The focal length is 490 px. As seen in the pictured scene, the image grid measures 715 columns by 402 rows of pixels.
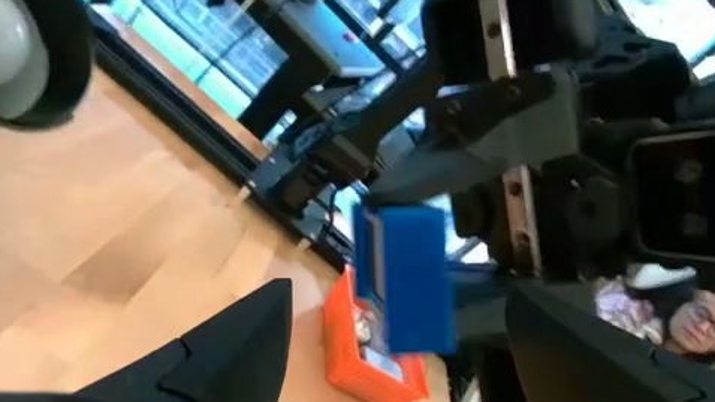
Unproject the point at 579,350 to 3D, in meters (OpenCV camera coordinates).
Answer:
(0.035, 0.024, 0.076)

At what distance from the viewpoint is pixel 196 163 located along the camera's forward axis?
24.32 inches

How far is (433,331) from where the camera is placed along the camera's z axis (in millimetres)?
116

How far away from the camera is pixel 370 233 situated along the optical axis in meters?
0.127

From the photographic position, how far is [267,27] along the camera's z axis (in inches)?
38.94

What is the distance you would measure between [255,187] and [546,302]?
0.579 metres

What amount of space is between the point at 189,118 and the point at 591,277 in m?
0.586

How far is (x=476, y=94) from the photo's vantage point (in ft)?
0.593

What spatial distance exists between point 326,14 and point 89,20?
3.594 feet

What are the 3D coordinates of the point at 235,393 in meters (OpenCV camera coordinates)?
(-0.018, 0.029, 0.071)

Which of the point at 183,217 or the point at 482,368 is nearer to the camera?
the point at 482,368

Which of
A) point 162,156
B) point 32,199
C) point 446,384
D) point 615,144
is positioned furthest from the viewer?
point 446,384

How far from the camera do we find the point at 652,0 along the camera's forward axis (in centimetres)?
315.9

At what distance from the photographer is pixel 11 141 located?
0.421 metres

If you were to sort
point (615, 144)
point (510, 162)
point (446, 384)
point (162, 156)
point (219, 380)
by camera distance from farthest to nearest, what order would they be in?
1. point (446, 384)
2. point (162, 156)
3. point (615, 144)
4. point (510, 162)
5. point (219, 380)

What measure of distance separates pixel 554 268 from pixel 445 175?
0.076 metres

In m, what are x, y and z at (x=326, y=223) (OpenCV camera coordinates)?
(-0.045, 0.033, 0.712)

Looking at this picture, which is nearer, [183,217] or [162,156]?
[183,217]

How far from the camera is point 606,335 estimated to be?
0.254ft

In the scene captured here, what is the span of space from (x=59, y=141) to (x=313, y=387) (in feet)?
1.142

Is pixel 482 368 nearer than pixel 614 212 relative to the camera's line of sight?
No

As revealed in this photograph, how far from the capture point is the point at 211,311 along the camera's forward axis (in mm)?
455

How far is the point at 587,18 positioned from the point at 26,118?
0.294 metres
